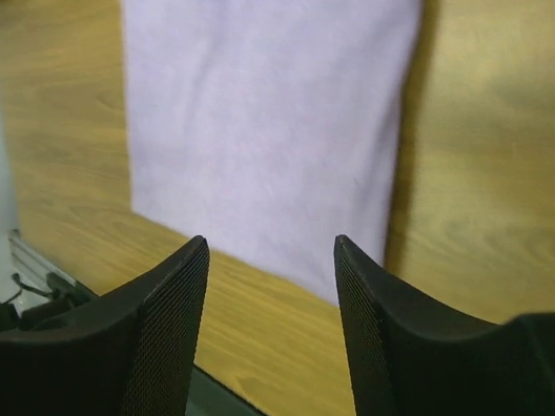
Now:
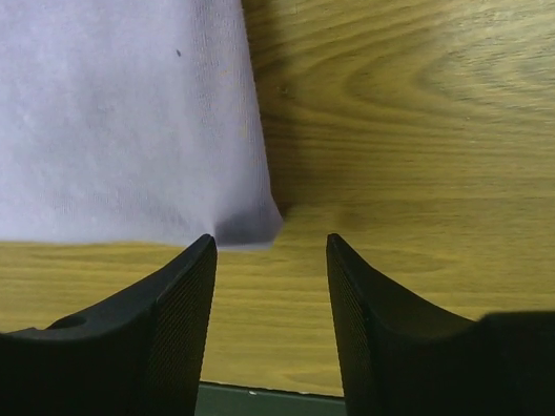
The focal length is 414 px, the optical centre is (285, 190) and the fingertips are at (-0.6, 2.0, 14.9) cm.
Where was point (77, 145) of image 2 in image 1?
[287, 213]
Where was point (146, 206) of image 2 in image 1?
[307, 259]
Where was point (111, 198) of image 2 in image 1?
[290, 248]
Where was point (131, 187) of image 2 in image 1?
[304, 245]
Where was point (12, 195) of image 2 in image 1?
[239, 227]
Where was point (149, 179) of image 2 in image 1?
[316, 243]
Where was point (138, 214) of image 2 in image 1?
[300, 263]
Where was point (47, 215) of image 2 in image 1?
[251, 245]
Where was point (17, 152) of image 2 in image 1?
[255, 205]
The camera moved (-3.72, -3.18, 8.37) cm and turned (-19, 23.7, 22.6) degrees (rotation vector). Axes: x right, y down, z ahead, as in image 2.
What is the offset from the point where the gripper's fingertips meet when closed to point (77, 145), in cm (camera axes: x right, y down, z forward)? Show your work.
Same point in image 1: (287, 213)
Lens distortion: small
With the camera's turn undone = (287, 213) rotated by (19, -23.7, -22.6) degrees = (86, 105)
Shift in y = 105 - 145 = -40 px
Pixels from centre = 105 - 190 = -85 px
Depth = (focal length * move down - pixels from centre * move ahead) / shift = (414 * (-3.18) - (-85) * 8.37) / (-40) = (-1316.52 - (-711.45)) / (-40) = -605.07 / (-40) = 15.1 cm
Right of the camera = (x - centre x) * depth / focal length = (77 - 285) * 15.1 / 414 = -7.6 cm
Down from the camera = (y - centre y) * depth / focal length = (145 - 190) * 15.1 / 414 = -1.6 cm
Offset = (right, down, depth) - fingertips = (-7.6, -1.6, 15.1) - (-0.6, 2.0, 14.9) = (-7.0, -3.6, 0.2) cm
Would the fingertips close on that exact spot? no
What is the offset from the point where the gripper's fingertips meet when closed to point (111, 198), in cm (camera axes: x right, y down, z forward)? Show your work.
Same point in image 1: (290, 248)
Lens distortion: small
With the camera's turn undone = (290, 248) rotated by (19, -23.7, -22.6) degrees = (108, 140)
Shift in y = 140 - 198 = -58 px
Pixels from centre = 140 - 190 = -50 px
Depth = (focal length * move down - pixels from centre * move ahead) / shift = (414 * (-3.18) - (-50) * 8.37) / (-58) = (-1316.52 - (-418.5)) / (-58) = -898.02 / (-58) = 15.5 cm
Right of the camera = (x - centre x) * depth / focal length = (111 - 285) * 15.5 / 414 = -6.5 cm
Down from the camera = (y - centre y) * depth / focal length = (198 - 190) * 15.5 / 414 = 0.3 cm
Offset = (right, down, depth) - fingertips = (-6.5, 0.3, 15.5) - (-0.6, 2.0, 14.9) = (-5.9, -1.7, 0.6) cm
Would the fingertips close on that exact spot? no
